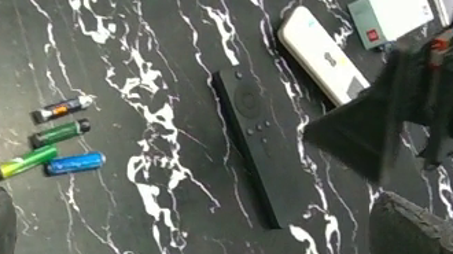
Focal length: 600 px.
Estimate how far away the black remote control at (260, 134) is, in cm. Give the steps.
Real span: about 14.7 cm
Opposite edges: (236, 72), (294, 220)
Span in pixels = sqrt((294 - 236)^2 + (220 - 72)^2) = 159 px
Depth = focal length * real span / span in pixels = 600 * 14.7 / 159 = 55.5 cm
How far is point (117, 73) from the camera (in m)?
0.466
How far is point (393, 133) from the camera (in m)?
0.384
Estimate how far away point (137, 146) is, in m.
0.464
